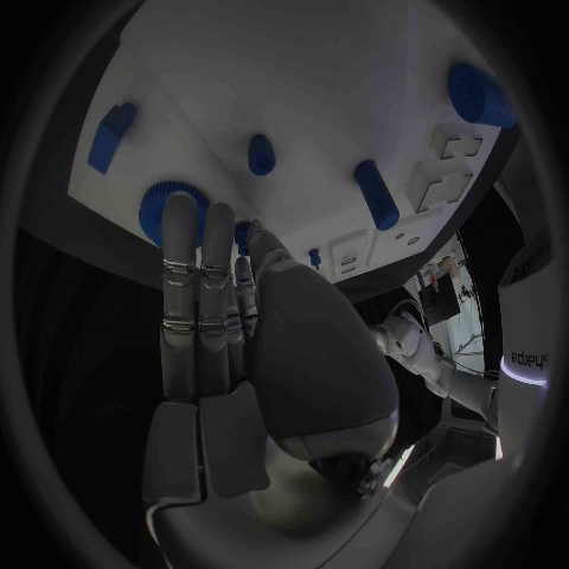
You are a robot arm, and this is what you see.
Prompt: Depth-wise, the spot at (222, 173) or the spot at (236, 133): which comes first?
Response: spot at (236, 133)

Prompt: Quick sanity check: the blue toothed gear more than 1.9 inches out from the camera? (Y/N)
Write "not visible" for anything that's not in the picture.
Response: Y

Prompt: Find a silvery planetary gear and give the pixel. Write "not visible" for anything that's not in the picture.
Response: not visible

